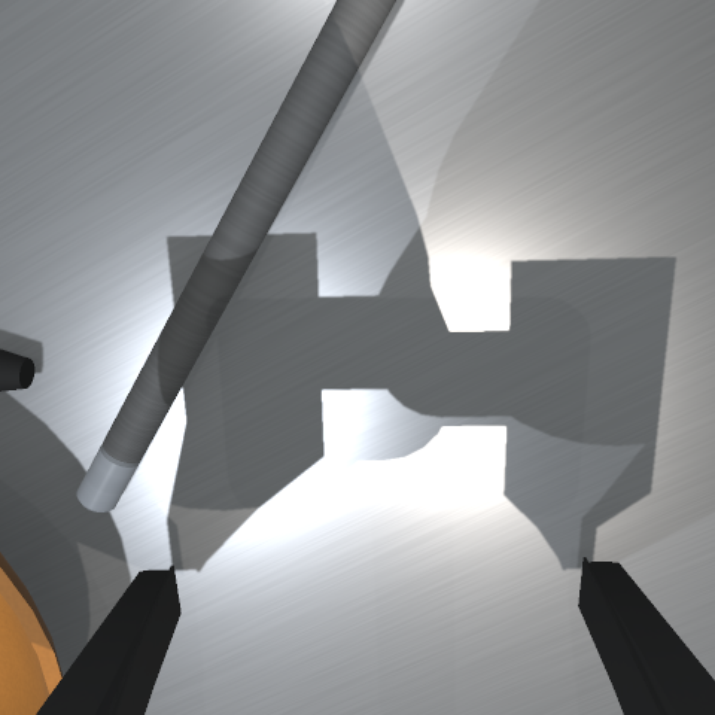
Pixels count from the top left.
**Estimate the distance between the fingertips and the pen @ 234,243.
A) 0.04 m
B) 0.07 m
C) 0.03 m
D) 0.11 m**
B

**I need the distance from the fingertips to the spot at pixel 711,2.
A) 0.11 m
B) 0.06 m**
A

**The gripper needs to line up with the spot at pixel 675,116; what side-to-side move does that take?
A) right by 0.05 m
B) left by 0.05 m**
A

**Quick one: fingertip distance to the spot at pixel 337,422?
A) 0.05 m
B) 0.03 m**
B

